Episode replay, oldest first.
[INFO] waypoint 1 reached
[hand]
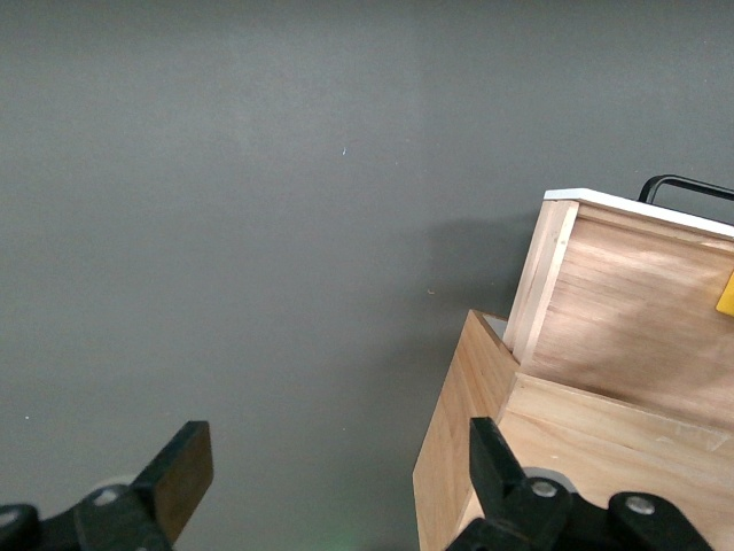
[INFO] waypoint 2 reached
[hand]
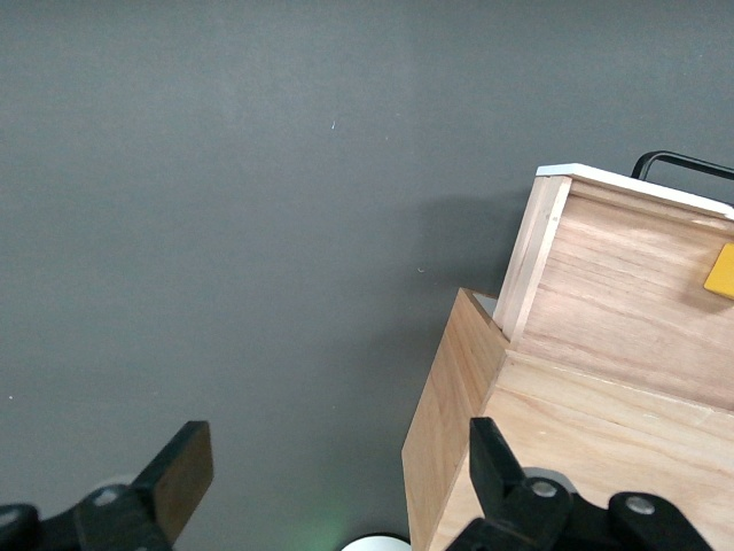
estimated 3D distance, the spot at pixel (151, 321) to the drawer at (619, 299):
22.3 inches
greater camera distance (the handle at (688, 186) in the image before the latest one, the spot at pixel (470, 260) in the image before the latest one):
The spot at pixel (470, 260) in the image before the latest one
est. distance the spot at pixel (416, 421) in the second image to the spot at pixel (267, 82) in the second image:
18.4 inches
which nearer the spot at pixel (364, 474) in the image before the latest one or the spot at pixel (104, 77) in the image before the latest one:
The spot at pixel (104, 77) in the image before the latest one
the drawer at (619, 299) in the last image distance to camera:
17.8 inches
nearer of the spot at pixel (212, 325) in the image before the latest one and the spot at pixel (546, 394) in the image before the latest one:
The spot at pixel (546, 394) in the image before the latest one
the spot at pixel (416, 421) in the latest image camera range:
23.6 inches
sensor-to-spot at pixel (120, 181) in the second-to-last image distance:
21.9 inches
